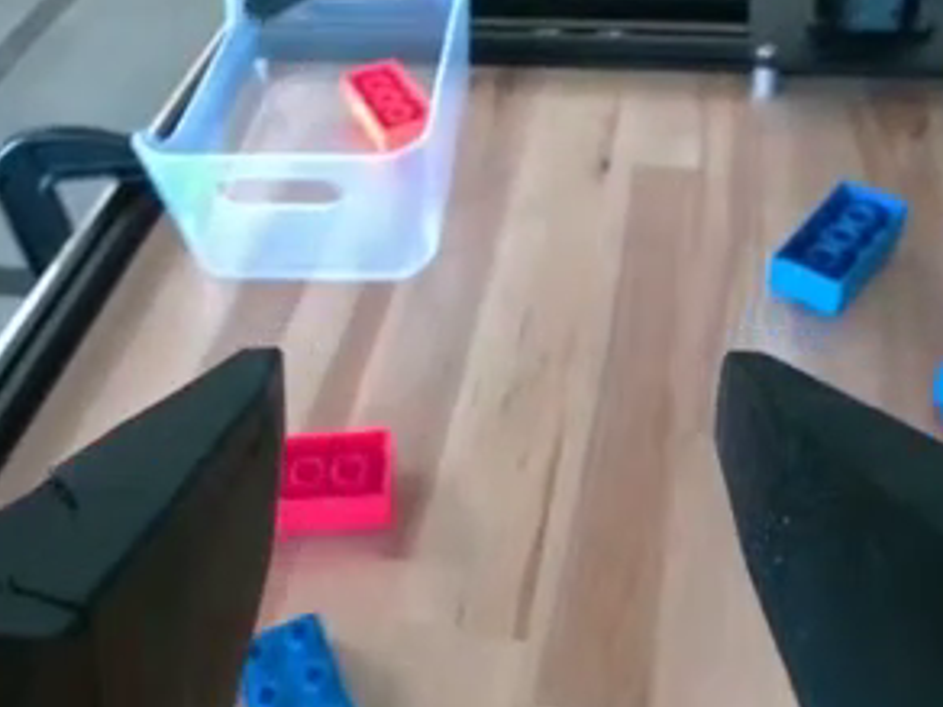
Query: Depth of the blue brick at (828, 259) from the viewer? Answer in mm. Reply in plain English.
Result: The estimated depth of the blue brick at (828, 259) from the camera is 451 millimetres.
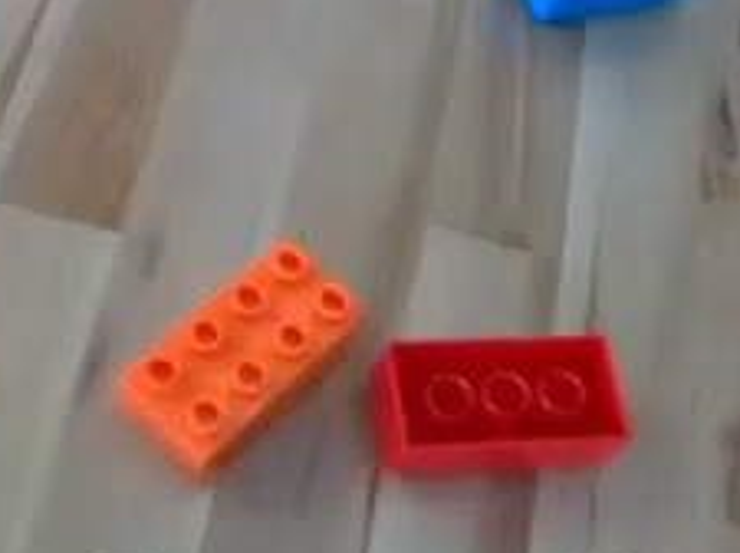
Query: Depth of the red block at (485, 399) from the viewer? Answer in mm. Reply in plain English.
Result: The estimated depth of the red block at (485, 399) from the camera is 282 millimetres.
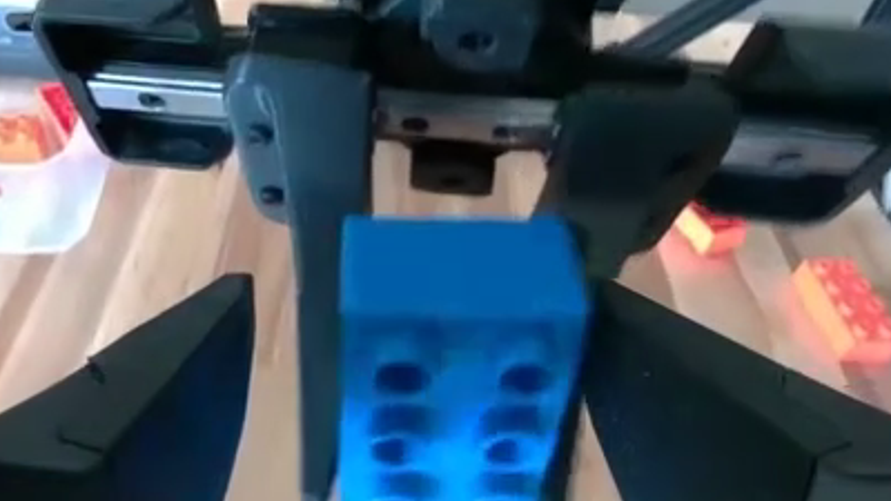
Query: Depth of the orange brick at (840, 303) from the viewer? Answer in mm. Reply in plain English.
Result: The estimated depth of the orange brick at (840, 303) from the camera is 440 millimetres.
